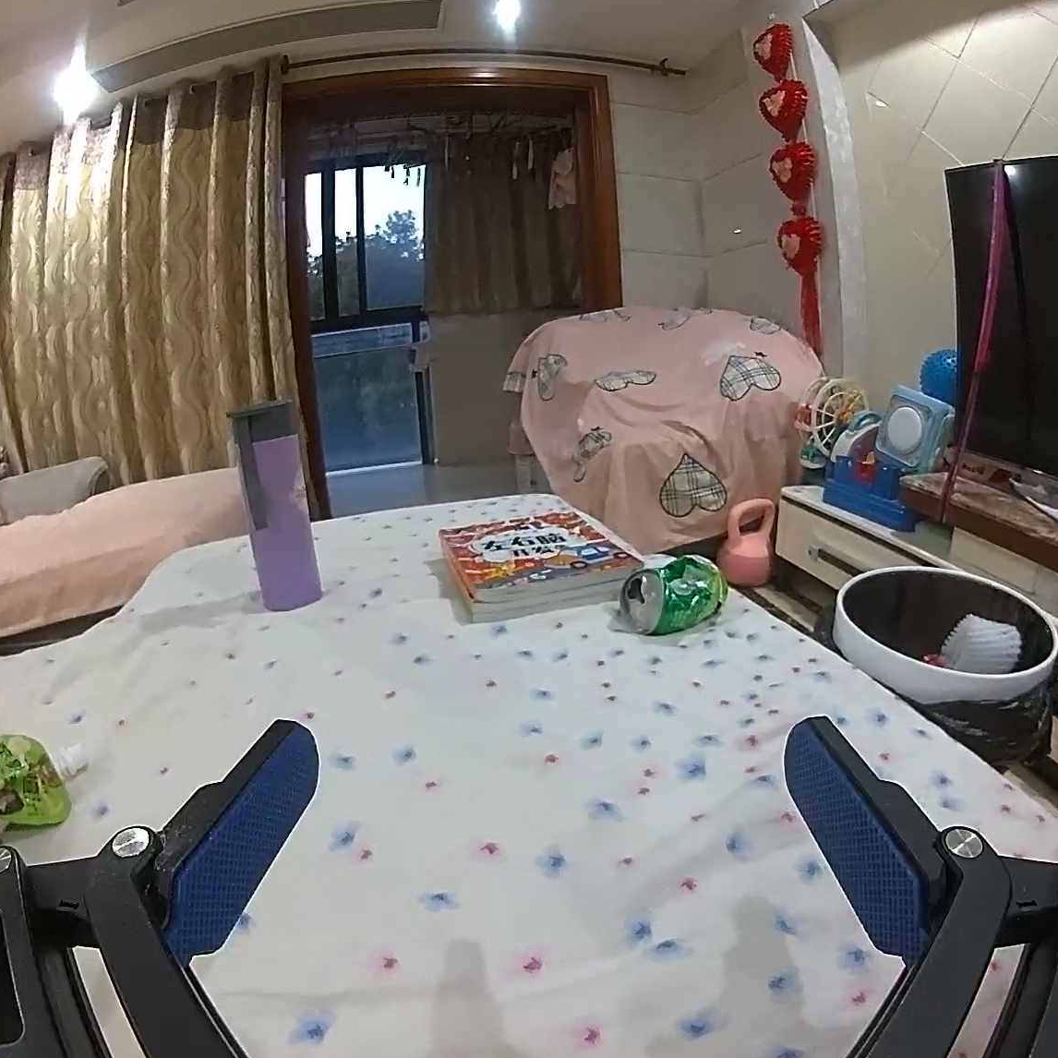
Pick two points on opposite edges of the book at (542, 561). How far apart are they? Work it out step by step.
Physical span ≈ 17.1 cm
Endpoints: (452, 577), (628, 547)
Apparent span = √((628 - 452)² + (577 - 547)²) = 179 px
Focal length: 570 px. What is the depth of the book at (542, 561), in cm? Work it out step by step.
Distance = focal length × physical span / apparent span = 570 × 17.1 / 179 = 54.5 cm
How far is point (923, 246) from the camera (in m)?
1.18
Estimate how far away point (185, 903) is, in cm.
5.8
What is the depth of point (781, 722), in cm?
32.1
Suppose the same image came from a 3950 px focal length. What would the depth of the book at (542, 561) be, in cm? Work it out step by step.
Distance = focal length × physical span / apparent span = 3950 × 17.1 / 179 = 377.3 cm
